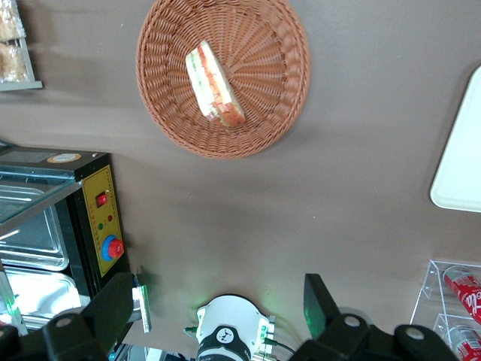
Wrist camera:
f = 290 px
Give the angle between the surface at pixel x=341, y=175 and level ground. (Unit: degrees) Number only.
0
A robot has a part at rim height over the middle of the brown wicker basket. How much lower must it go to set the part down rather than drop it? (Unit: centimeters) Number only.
4.4
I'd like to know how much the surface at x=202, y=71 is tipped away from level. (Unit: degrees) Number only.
45
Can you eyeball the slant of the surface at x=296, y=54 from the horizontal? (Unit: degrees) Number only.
57
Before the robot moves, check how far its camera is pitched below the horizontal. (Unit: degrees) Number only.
66
